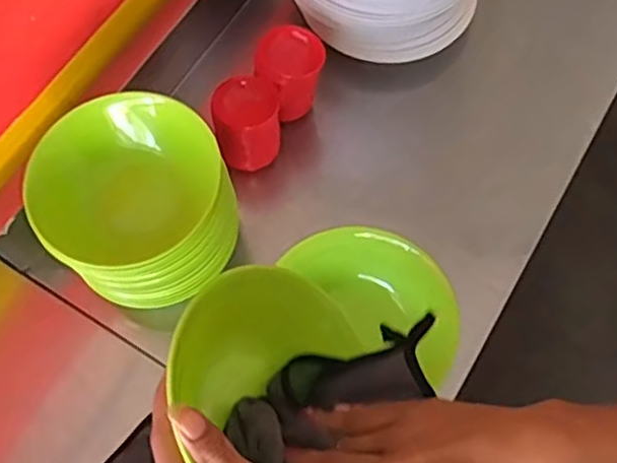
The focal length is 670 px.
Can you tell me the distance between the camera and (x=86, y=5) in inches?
28.27

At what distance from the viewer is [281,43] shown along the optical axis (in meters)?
0.732

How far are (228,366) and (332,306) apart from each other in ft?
0.285

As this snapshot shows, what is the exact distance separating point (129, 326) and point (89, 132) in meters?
0.277

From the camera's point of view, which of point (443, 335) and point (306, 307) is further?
point (443, 335)

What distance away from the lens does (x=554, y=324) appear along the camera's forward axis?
1.519 m

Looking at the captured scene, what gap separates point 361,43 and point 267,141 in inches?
6.71

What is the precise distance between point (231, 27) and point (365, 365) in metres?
0.594

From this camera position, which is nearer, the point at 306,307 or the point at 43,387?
the point at 306,307

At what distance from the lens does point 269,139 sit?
2.512 ft

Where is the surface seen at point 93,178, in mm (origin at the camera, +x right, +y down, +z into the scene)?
(-194, -48, 603)

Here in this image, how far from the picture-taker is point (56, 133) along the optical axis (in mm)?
583

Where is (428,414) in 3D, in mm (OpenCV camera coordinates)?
(76, 117, 424)

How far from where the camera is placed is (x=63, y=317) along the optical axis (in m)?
0.798

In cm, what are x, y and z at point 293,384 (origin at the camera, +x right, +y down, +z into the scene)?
(-1.1, 10.9, 47.7)

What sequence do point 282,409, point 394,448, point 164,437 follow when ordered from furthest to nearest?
point 282,409 → point 394,448 → point 164,437

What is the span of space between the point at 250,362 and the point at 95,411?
0.398m

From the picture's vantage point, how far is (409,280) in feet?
1.997

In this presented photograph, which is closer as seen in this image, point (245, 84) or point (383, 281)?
point (383, 281)

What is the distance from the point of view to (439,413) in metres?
0.417

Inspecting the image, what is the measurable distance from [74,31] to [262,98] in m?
0.213

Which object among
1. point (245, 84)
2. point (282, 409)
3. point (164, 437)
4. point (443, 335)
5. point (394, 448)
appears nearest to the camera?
point (164, 437)

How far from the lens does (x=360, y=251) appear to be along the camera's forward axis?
615mm
